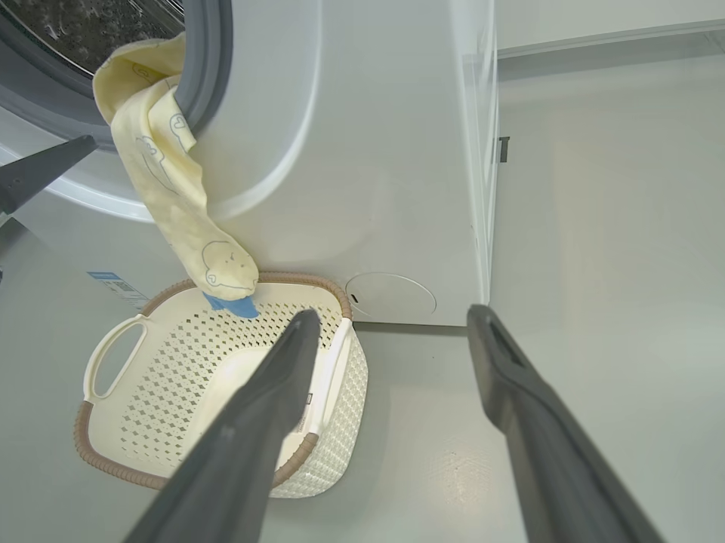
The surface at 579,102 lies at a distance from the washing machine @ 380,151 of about 25 in.
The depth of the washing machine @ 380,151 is 11 in.
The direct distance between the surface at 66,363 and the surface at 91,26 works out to 21 in.
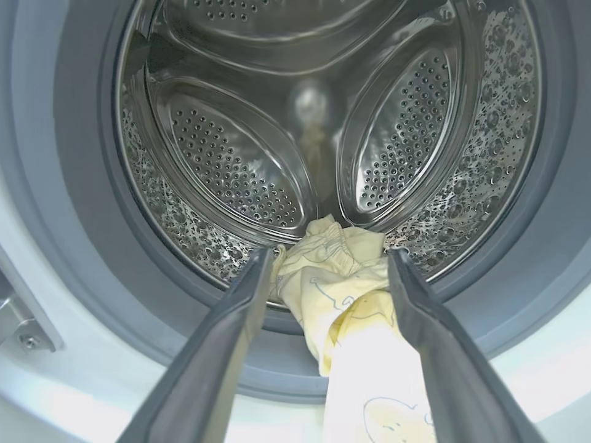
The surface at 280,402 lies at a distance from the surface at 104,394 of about 5 in.
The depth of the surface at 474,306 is 9 in.
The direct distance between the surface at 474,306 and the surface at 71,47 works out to 11 in.
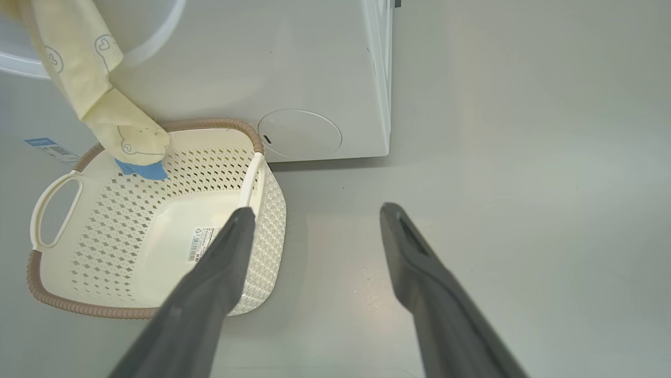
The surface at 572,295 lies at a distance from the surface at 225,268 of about 15 in.
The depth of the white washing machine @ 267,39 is 11 in.
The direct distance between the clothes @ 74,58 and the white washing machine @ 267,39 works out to 7 in.
